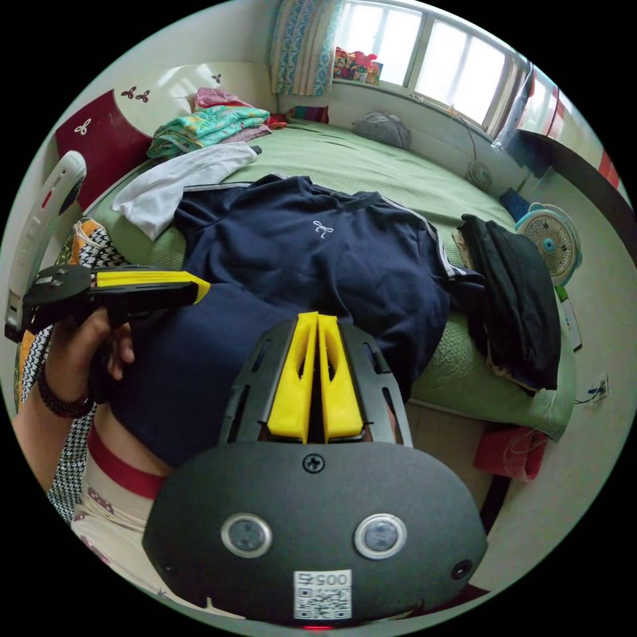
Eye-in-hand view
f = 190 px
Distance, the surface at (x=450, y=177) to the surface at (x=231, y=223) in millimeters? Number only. 1220
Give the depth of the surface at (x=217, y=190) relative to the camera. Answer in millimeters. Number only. 313
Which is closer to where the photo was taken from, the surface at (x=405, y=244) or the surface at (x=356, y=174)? surface at (x=405, y=244)
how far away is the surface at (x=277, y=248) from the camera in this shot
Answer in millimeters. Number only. 277
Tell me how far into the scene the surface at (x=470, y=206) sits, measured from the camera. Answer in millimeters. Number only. 539
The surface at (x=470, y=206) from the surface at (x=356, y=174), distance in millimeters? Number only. 539
